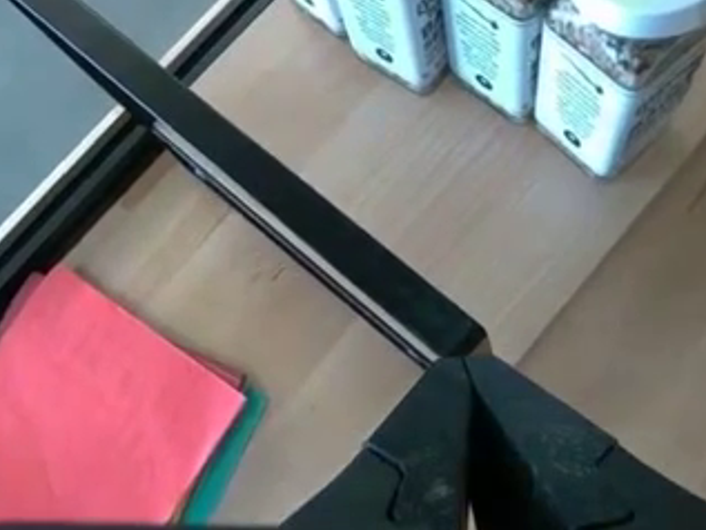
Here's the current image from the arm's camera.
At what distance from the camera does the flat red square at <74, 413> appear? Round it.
About 13 inches.
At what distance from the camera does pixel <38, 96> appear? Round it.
About 57 inches.
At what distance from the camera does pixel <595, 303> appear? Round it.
About 13 inches.
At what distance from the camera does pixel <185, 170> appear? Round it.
About 15 inches.
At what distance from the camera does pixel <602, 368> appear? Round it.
About 12 inches.
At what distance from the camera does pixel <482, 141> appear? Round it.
About 12 inches.
